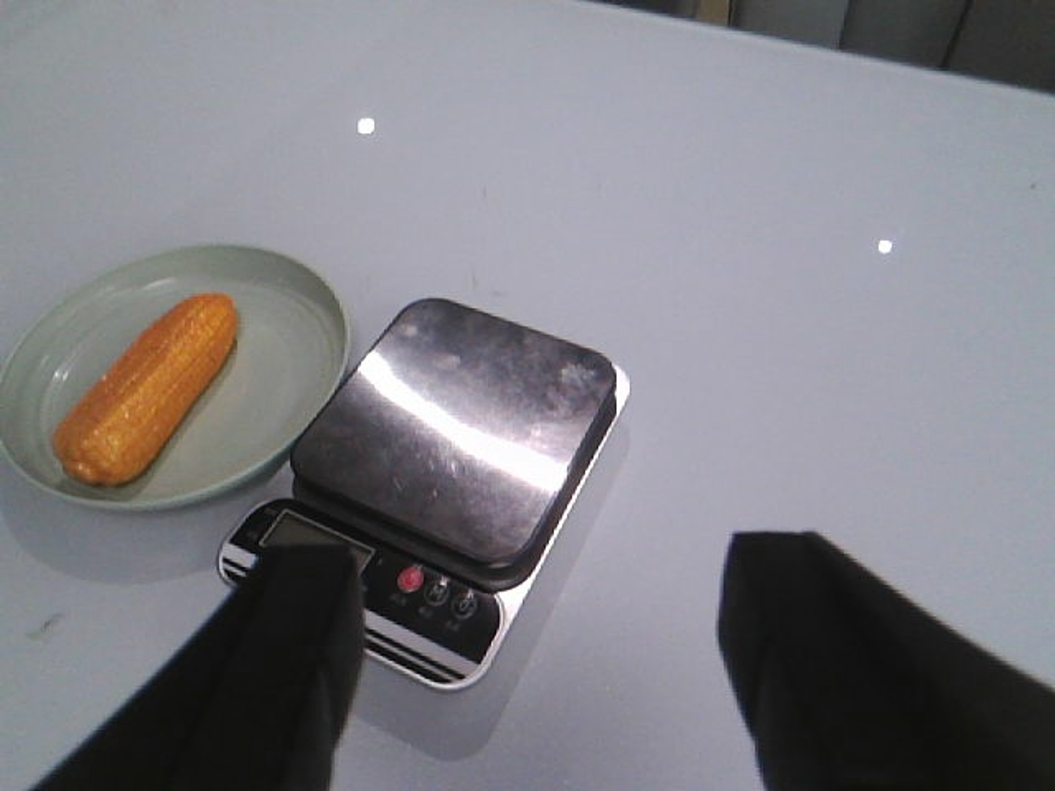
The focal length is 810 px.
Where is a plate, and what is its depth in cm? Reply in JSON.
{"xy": [284, 371], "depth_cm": 49.1}
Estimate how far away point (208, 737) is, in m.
0.077
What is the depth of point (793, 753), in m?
0.089
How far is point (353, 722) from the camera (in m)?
0.366
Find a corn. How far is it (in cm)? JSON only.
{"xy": [119, 427], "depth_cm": 42.5}
